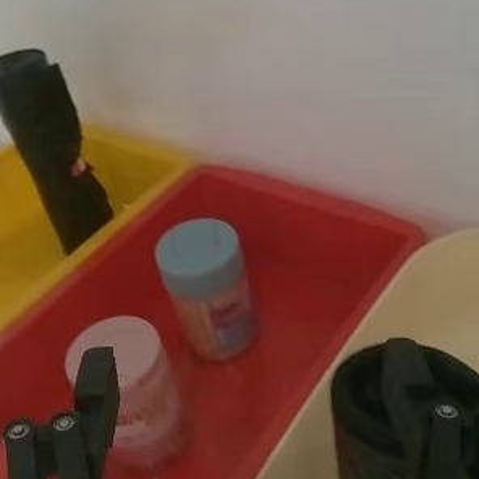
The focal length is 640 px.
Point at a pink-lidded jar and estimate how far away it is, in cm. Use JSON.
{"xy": [149, 424], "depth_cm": 32.7}
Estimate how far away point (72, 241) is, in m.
0.50
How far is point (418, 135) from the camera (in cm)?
37.0
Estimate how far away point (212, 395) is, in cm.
39.2
